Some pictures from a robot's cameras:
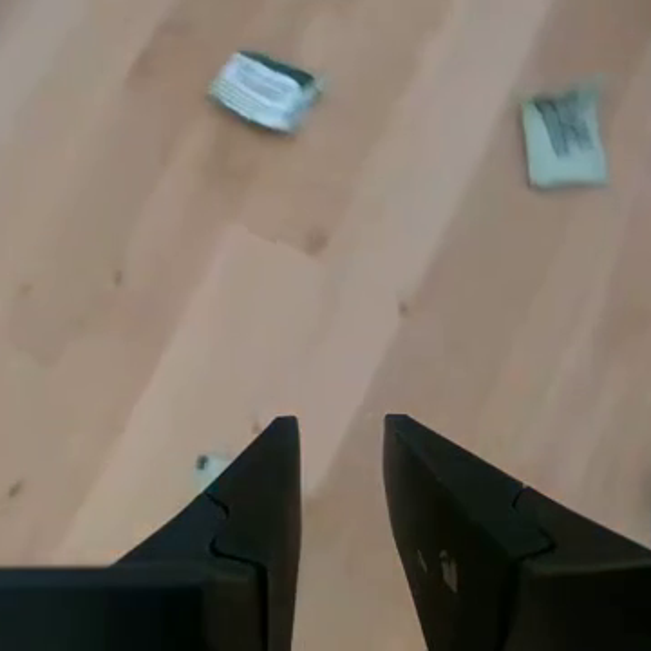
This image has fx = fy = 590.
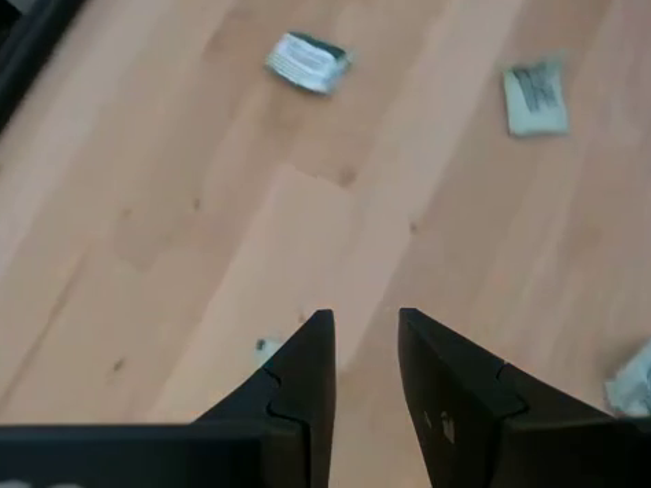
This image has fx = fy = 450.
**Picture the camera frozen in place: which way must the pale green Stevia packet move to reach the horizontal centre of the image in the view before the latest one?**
left

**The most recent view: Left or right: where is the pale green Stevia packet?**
right

